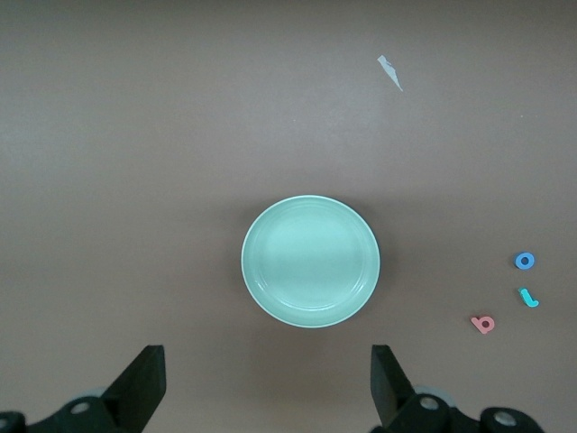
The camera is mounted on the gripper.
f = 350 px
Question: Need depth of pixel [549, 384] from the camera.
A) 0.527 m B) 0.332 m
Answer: A

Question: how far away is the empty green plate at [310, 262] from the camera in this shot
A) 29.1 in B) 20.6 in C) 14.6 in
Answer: B

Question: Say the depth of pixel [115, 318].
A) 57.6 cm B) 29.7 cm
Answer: A

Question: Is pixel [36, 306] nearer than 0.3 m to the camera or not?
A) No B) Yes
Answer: A

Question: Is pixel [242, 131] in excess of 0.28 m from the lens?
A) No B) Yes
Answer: B

